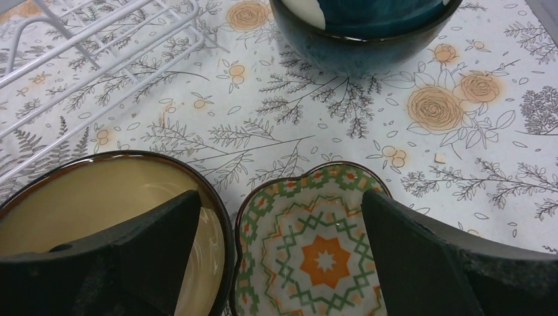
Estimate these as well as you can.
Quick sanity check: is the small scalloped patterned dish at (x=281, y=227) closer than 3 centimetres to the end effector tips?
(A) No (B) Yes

B

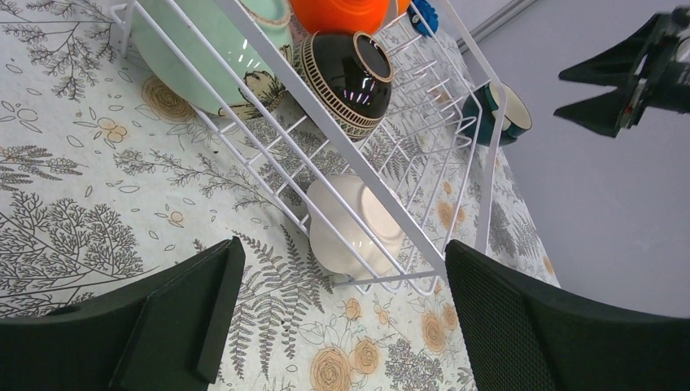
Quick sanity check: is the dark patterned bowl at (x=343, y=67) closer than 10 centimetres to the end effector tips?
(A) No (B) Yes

A

